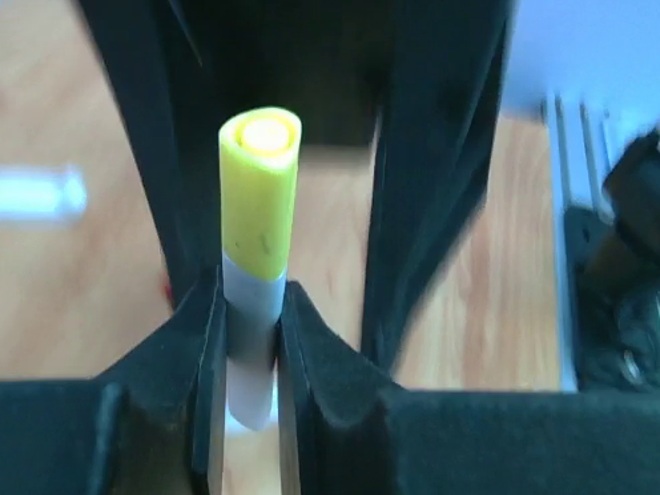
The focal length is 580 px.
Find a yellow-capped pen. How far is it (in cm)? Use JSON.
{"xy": [260, 135], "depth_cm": 8.5}
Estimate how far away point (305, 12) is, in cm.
13.3
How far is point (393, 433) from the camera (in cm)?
3.5
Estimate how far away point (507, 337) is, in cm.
44.5
